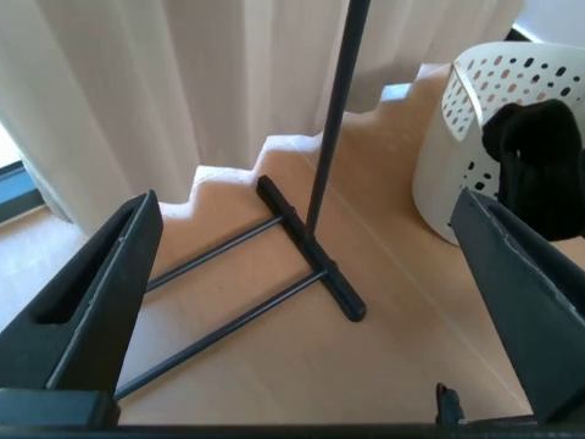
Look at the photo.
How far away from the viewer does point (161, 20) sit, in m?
0.632 meters

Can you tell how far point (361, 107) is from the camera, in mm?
1097 millimeters

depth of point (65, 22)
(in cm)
53.0 centimeters

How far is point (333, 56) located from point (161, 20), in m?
0.382 meters

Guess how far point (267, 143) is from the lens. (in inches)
42.3 inches

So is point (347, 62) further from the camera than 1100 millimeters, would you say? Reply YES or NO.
NO

